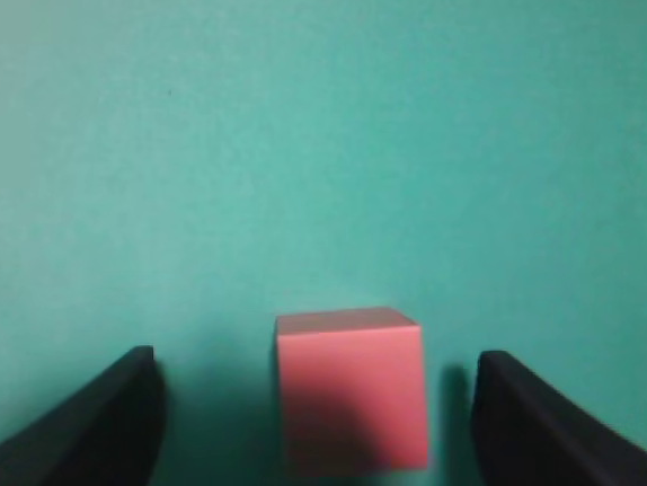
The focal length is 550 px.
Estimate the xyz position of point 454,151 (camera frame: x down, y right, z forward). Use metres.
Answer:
(-0.025, 0.035, 0.149)

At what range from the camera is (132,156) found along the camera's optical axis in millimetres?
141

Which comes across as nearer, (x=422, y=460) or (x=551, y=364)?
(x=422, y=460)

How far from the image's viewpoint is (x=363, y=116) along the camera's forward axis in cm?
14.6

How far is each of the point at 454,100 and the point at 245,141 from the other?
57 mm

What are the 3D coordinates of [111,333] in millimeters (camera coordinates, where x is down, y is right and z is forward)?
(23, -54, 142)

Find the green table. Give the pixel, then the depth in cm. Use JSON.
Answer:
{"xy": [298, 141], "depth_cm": 14.5}

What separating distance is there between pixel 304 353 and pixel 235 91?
7.1 centimetres

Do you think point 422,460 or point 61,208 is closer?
point 422,460

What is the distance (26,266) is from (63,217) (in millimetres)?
15

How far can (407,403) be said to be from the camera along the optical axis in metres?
0.118

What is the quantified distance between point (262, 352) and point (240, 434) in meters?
0.022

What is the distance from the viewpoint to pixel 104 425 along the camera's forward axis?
9.0 centimetres

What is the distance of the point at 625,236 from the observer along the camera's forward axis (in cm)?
15.4

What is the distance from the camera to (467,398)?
150mm

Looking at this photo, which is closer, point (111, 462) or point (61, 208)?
point (111, 462)

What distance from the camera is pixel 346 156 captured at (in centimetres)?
14.6

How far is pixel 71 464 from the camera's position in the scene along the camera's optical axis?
0.079 meters
